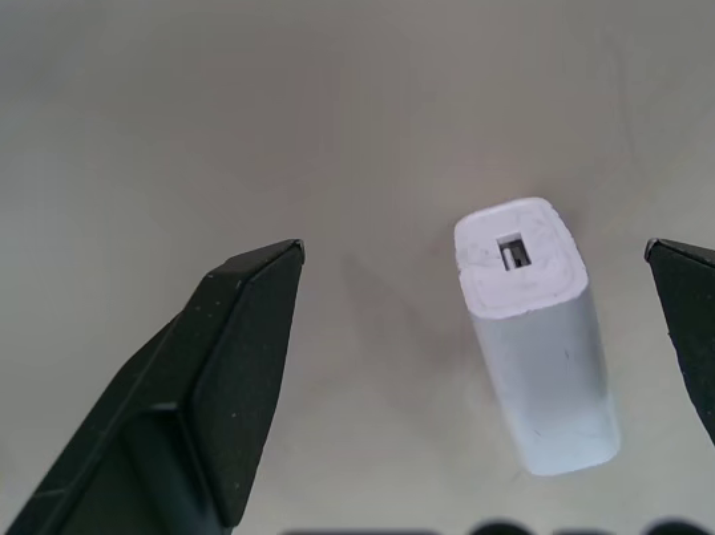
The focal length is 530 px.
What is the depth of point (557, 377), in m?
0.098
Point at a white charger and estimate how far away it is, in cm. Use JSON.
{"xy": [524, 275], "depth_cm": 9.6}
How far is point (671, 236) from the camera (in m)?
0.129
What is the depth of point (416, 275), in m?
0.129
